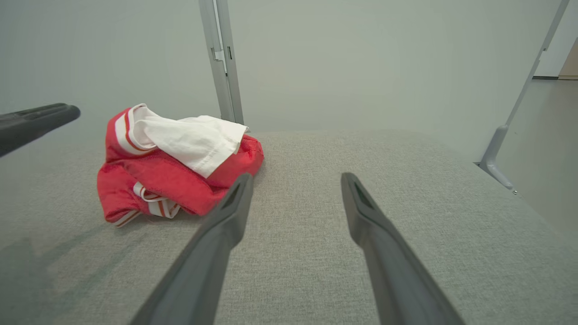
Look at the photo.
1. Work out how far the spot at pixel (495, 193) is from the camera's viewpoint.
299 millimetres.
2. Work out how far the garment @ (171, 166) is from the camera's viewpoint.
229 millimetres.
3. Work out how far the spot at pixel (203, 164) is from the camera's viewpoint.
235 millimetres.
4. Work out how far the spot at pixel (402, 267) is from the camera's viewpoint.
63 millimetres.
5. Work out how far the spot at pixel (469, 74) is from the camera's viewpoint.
703 millimetres.
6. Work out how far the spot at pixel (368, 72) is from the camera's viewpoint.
701 millimetres.
